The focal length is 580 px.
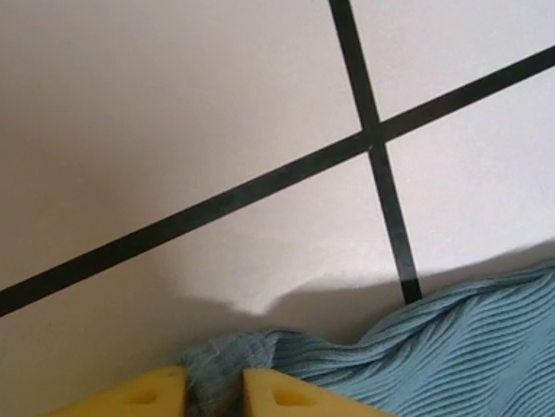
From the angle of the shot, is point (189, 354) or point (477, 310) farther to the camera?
point (477, 310)

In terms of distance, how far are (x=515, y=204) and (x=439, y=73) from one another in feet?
0.113

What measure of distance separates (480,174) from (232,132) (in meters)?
0.053

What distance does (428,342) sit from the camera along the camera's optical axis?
11.6cm

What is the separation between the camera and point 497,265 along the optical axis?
0.412 ft

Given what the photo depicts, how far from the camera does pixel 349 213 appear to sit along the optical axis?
10.7cm

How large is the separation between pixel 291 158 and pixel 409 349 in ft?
0.148

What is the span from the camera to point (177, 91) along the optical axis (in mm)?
88

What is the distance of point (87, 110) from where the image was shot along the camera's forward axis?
8.3 centimetres

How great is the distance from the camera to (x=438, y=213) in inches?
4.55

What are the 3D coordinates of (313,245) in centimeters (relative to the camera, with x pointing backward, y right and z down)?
(-10.6, 0.6, 0.7)

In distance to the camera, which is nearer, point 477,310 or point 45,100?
point 45,100

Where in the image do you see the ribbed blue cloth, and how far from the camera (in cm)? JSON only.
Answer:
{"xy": [529, 374], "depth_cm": 13.3}

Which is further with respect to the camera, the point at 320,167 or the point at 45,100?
the point at 320,167

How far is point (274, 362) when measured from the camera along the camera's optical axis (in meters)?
0.104

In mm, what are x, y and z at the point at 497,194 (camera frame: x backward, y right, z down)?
(-121, 44, -3)

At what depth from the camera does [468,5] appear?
10.7 centimetres
